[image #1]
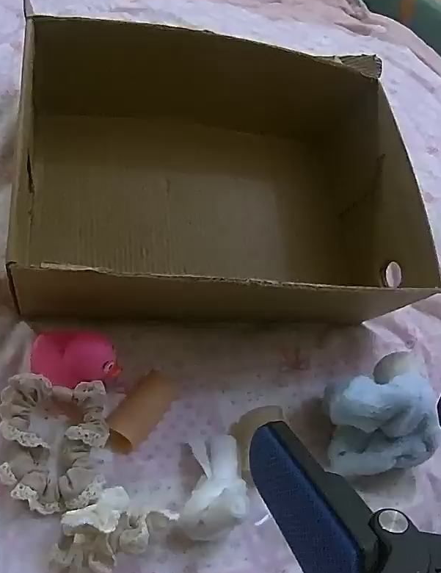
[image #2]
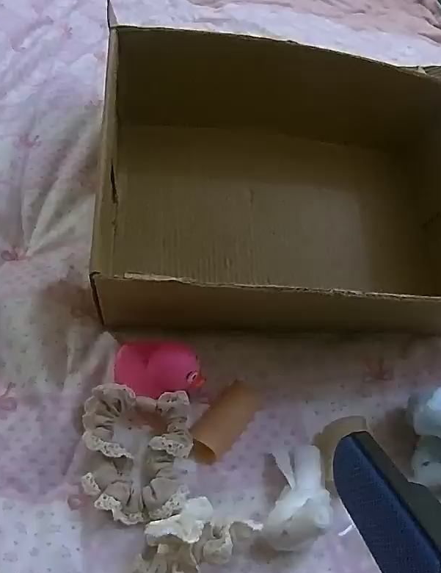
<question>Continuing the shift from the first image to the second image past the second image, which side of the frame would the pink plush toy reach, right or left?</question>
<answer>right</answer>
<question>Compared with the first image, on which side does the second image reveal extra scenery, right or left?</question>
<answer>left</answer>
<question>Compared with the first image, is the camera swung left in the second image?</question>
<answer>yes</answer>
